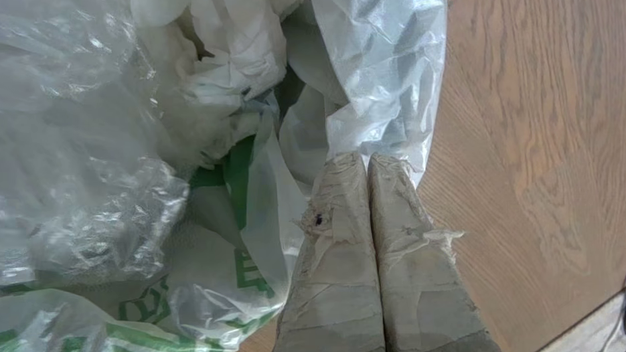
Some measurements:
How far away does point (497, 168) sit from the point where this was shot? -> About 55.3 centimetres from the camera.
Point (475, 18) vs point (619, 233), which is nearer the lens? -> Point (475, 18) is closer to the camera.
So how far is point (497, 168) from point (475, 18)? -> Around 20.1 centimetres.
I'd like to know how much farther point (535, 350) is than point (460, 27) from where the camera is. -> 37.9 centimetres behind.
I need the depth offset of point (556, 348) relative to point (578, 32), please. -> Around 35.4 centimetres, I think.
